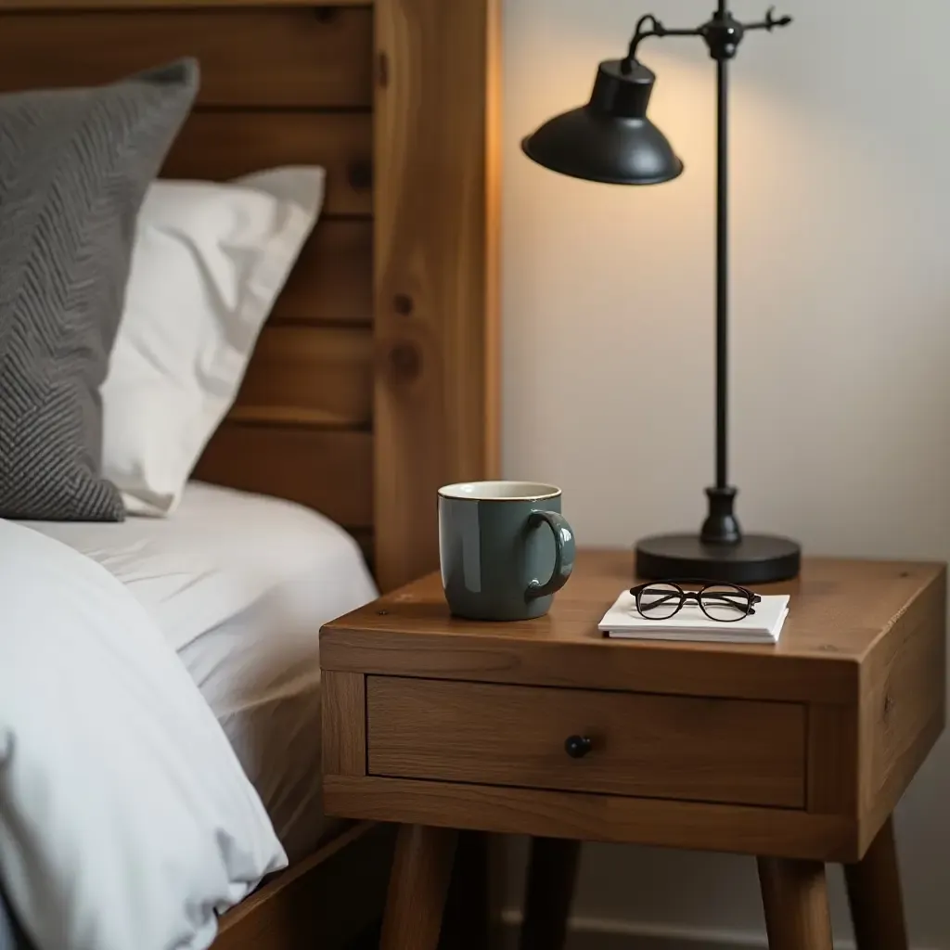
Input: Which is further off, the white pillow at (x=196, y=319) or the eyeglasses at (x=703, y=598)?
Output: the white pillow
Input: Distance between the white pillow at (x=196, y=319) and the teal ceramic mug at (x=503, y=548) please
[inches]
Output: around 22.1 inches
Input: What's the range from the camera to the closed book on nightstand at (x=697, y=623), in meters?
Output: around 1.921 meters
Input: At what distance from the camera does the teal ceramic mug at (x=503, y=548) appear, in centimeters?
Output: around 197.6 centimeters
